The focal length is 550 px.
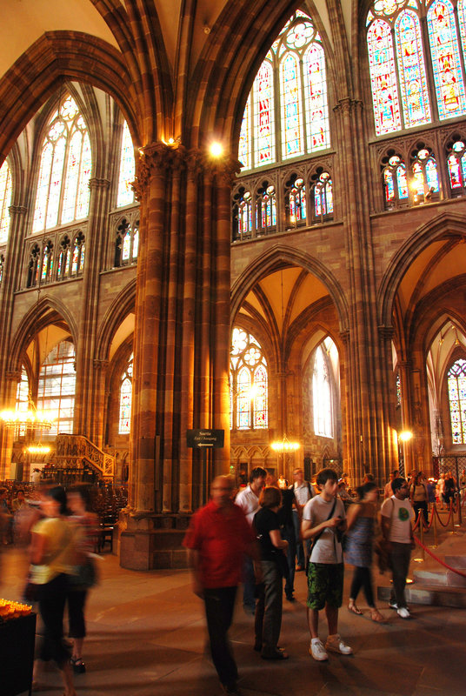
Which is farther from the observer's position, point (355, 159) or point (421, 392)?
point (421, 392)

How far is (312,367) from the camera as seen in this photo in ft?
99.3

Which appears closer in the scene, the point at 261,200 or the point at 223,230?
the point at 223,230

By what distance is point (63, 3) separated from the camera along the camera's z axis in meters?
12.3

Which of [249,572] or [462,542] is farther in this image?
[462,542]

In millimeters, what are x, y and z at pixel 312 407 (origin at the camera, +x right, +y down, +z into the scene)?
(4275, 3200, 29766)

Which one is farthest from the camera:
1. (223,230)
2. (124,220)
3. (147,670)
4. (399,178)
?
(124,220)

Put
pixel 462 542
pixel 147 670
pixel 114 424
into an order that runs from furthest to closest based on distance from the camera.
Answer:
1. pixel 114 424
2. pixel 462 542
3. pixel 147 670

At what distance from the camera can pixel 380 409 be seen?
17.4 metres

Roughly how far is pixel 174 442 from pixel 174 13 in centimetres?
831

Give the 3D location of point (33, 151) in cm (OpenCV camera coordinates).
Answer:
(-988, -971, 2744)

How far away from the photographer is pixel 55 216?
1047 inches

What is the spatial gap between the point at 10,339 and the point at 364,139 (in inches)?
699

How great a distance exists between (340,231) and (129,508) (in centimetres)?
1335

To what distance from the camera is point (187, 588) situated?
23.4 ft

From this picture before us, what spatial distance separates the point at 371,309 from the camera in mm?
18375

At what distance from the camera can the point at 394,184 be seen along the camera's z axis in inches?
763

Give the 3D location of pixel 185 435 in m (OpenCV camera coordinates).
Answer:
(-0.81, 1.50, 9.50)

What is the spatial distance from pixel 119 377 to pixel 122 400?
1.34 meters

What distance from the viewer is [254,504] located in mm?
6047

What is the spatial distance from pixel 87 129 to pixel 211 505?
80.2ft

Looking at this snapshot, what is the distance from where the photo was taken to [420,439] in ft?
76.1

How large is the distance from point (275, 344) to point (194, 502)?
17.1 m
